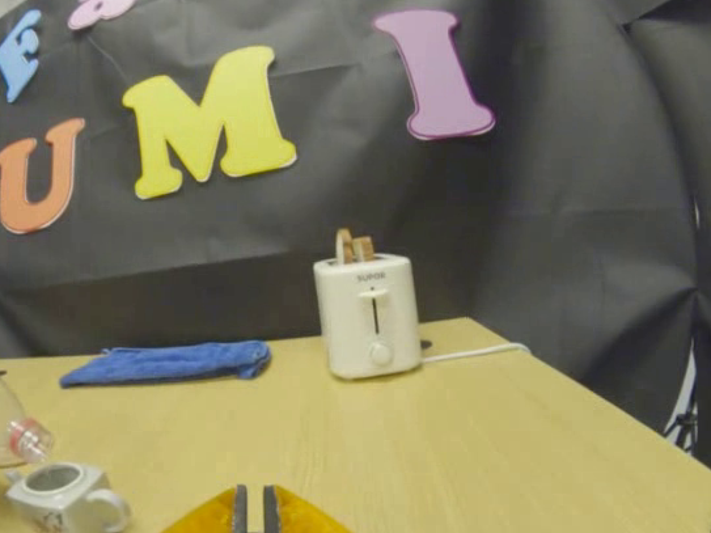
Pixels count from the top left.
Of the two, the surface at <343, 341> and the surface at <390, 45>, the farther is the surface at <390, 45>.
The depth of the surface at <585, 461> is 24.7 centimeters.
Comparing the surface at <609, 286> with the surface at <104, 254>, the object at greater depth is the surface at <104, 254>.
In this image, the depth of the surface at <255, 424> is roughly 39.6 centimeters.
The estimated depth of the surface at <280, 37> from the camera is 74.3 centimeters.
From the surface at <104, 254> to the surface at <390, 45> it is 76.6 centimeters.
